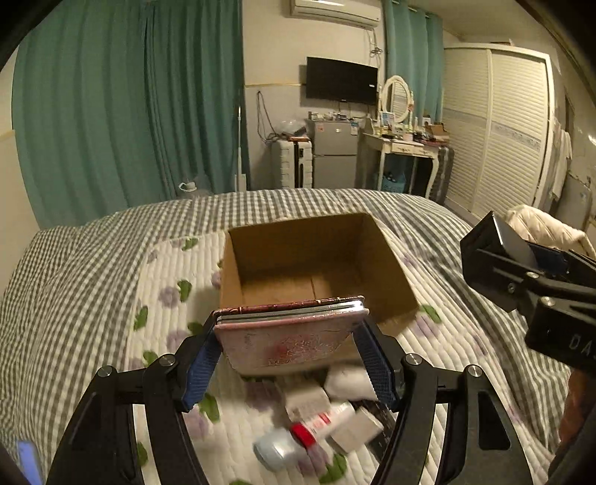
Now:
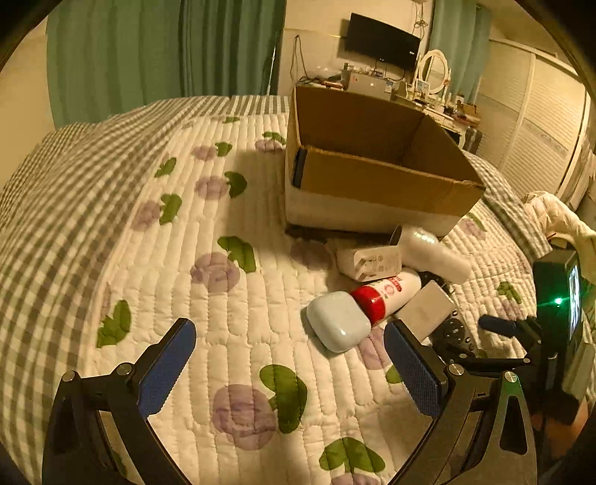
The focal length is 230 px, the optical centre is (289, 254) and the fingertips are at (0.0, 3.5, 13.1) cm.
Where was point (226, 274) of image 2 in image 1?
[199, 425]
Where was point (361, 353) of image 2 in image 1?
[300, 466]
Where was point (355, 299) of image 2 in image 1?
[292, 434]
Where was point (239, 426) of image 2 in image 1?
out of view
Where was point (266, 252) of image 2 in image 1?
[226, 401]
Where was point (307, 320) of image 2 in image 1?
[257, 451]
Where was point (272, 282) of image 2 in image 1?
[231, 427]
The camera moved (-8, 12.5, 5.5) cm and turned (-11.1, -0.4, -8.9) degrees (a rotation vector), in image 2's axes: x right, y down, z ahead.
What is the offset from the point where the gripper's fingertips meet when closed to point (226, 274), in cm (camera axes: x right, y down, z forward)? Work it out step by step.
In image 1: (199, 425)
Lens distortion: too large to triangulate
Estimated depth ≈ 18.6 cm
Right of the camera = (x - centre x) * depth / focal length = (226 - 289) * 18.6 / 230 = -5.1 cm
Down from the camera = (y - centre y) * depth / focal length = (274 - 254) * 18.6 / 230 = 1.6 cm
From the fingertips = (right, down, depth) - fingertips = (-5.1, 1.6, 18.6) - (0.0, 3.5, 13.1) = (-5.1, -1.9, 5.5) cm
If I closed now, would that point be between the fingertips? no
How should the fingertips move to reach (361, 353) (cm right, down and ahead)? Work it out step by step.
In image 1: (300, 466)
Lens distortion: too large to triangulate
Estimated depth ≈ 17.1 cm
Right of the camera ≈ 6.0 cm
Down from the camera ≈ 8.1 cm
From the fingertips = (right, down, depth) - fingertips = (6.0, 8.1, 17.1) - (0.0, 3.5, 13.1) = (6.0, 4.6, 4.0) cm
If I closed now, would that point be between the fingertips? no
